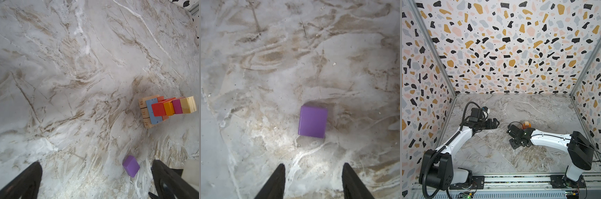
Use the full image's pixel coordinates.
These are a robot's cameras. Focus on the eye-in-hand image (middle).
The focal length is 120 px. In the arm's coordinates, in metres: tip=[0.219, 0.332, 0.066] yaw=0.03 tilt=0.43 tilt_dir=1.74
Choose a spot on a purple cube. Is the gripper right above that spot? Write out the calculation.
Purple cube: pixel (312, 121)
Spot straight below the gripper: (315, 145)
Error right in the picture ≈ -0.002 m
Error up in the picture ≈ 0.031 m
Picture right, in the arm's axes = (cos(yaw), sin(yaw)) = (cos(0.03), sin(0.03)) = (1.000, 0.030)
Picture up, in the arm's axes = (-sin(yaw), cos(yaw)) = (-0.030, 1.000)
Move = error right × picture right + error up × picture up = -0.002 × (1.000, 0.030) + 0.031 × (-0.030, 1.000) = (-0.003, 0.031) m
New position = tip + move = (0.219, 0.332) + (-0.003, 0.031) = (0.216, 0.363) m
Distance to move = √((-0.003)² + 0.031²) = 0.031 m
Lined up (within 0.02 m)? 0.031 ≥ 0.02, so no
